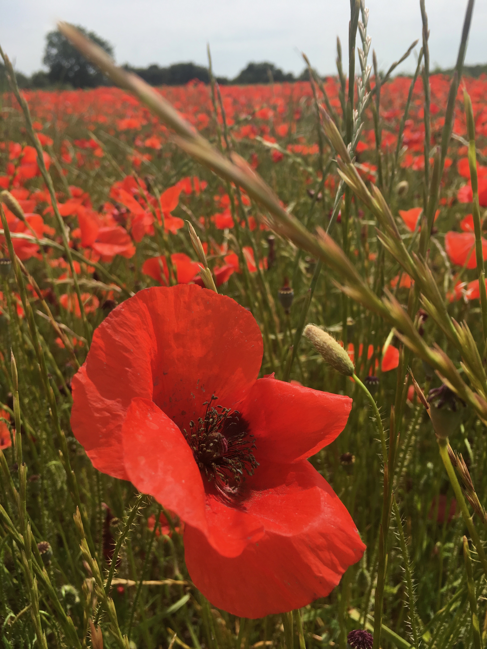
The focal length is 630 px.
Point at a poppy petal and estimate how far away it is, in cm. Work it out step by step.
Pixel: (162, 364)
Opposite edges: (71, 422), (248, 311)
Size in pixels = sqrt((248 - 71)^2 + (422 - 311)^2) = 209 px
True size: about 5.0 cm
Distance = focal length * true size / size in pixels = 630 * 5.0 / 209 = 15.1 cm
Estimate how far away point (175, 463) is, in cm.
12.4
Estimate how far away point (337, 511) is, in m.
0.139
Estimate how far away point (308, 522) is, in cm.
13.4
